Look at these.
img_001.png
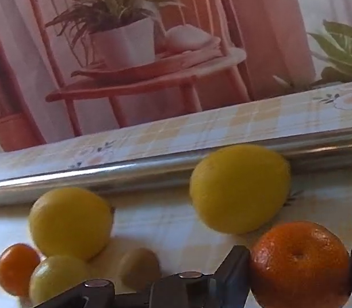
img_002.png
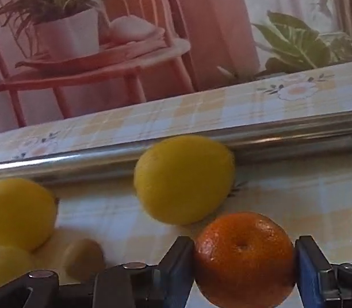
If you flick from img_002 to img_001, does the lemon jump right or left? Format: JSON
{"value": "right"}
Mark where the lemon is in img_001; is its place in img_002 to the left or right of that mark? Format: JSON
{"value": "left"}
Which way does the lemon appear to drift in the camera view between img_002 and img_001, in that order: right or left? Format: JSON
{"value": "right"}
